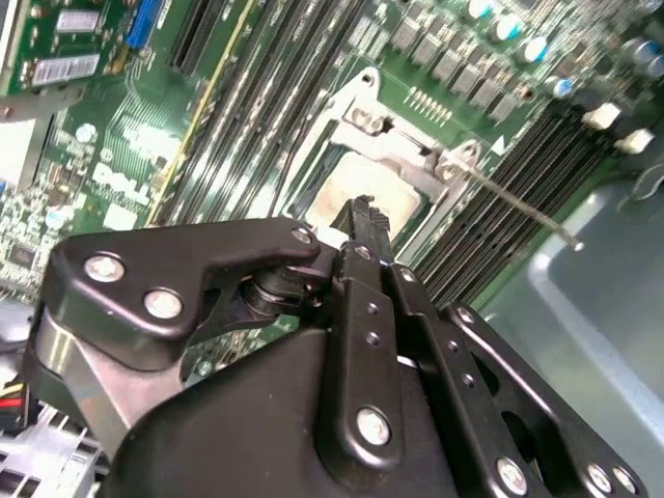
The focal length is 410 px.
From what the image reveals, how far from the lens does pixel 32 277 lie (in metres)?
0.211

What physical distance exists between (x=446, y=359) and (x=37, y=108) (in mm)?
141

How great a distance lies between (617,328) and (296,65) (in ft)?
0.534

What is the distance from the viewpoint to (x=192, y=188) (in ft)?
0.617

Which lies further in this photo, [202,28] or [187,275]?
[202,28]

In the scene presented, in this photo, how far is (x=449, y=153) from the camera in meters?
0.183

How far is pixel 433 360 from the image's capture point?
91mm

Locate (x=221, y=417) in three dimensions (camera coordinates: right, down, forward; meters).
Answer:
(-0.016, 0.026, 0.061)

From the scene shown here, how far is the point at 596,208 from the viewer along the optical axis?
195mm

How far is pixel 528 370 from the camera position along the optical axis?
11.0cm

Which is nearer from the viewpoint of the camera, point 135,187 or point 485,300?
point 135,187

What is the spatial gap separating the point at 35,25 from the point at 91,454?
229 mm

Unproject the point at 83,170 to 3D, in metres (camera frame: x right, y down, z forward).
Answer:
(-0.113, -0.034, 0.186)

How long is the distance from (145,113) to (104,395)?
144 millimetres

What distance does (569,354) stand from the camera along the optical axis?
16.7 centimetres

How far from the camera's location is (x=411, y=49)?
16.3 centimetres

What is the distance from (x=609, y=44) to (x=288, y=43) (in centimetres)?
13.0

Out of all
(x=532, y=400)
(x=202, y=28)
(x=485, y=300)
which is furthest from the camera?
(x=485, y=300)

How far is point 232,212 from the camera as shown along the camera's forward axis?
7.64 inches

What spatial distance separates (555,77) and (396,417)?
0.164 m

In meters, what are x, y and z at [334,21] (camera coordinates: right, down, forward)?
(0.002, -0.088, 0.159)

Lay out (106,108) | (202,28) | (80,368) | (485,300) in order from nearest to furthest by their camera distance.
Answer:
(80,368)
(202,28)
(106,108)
(485,300)
